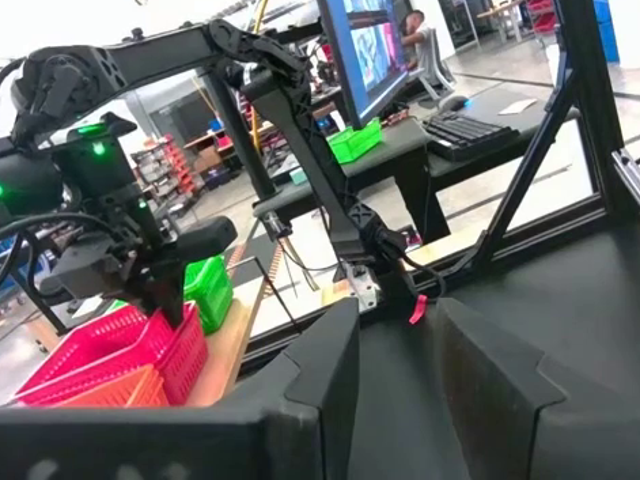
Q: Right or left: which way to slide the gripper toward the red-pink basket at [174, 352]?
A: left
Q: Figure out whether the orange basket at [112, 396] lies left or right of the hand.
A: left
Q: What depth would a depth sensor at the camera report for the red-pink basket at [174, 352]? No need to be exact.
A: 44 centimetres
Q: Is it an upward or downward move in the gripper's image to point at the red-pink basket at [174, 352]?
A: down
Q: Measure how far the orange basket at [112, 396] sits above or below the gripper's centerline in the wrist view. No need to be exact.
A: down: 22 centimetres
